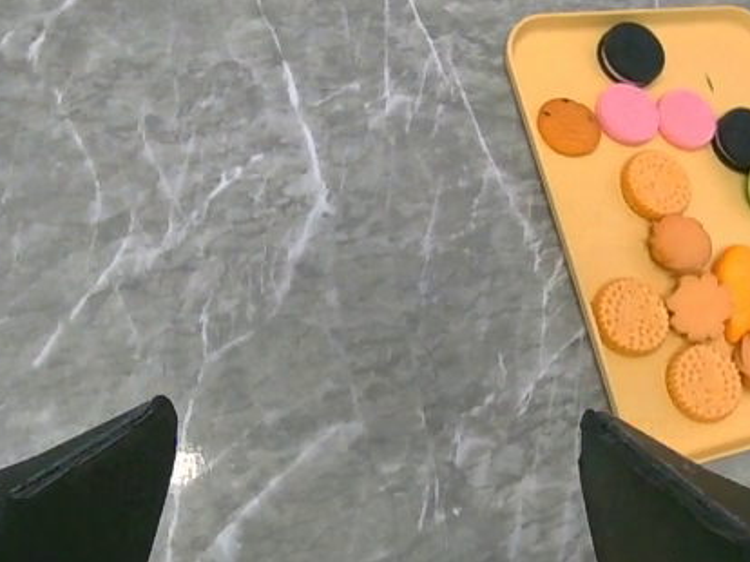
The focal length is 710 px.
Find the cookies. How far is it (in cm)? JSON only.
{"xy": [678, 245], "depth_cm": 44.2}
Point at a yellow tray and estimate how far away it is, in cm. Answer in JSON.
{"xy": [694, 51], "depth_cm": 51.0}
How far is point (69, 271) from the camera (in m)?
0.371
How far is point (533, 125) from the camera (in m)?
0.460
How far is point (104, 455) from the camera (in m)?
0.116
